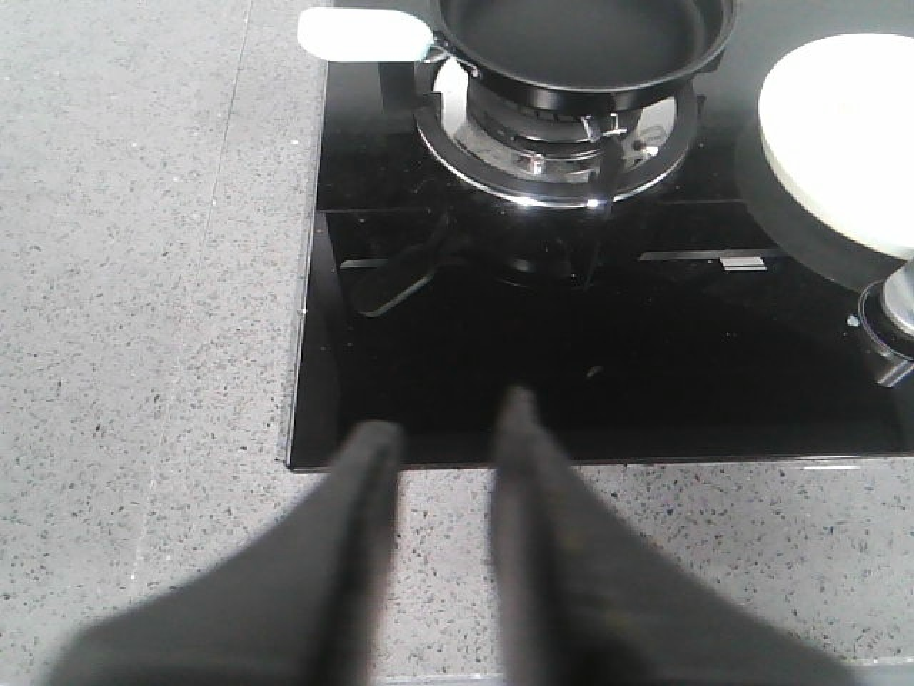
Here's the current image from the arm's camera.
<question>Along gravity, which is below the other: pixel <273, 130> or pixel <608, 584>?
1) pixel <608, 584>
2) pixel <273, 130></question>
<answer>2</answer>
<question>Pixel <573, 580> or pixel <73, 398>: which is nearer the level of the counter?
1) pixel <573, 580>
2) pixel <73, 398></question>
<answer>2</answer>
